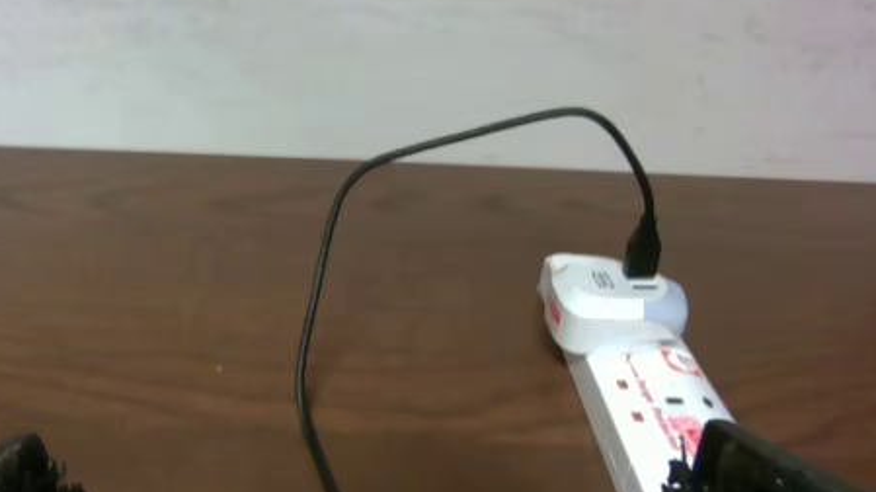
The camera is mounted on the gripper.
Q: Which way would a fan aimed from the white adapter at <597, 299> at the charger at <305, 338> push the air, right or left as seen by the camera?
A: left
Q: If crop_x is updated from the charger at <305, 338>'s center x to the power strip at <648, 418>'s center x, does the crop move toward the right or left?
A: right
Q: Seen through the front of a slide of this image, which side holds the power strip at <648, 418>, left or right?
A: right
